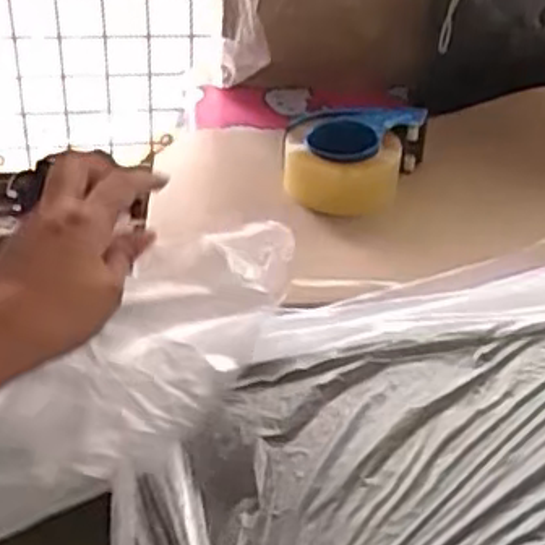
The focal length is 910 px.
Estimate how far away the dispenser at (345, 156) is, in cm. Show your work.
Endpoints: (283, 142), (419, 142)
Actual span ≈ 14.5 cm
Apparent span = 419 - 283 = 136 px
Depth = focal length · actual span / apparent span = 910 · 14.5 / 136 = 97.0 cm
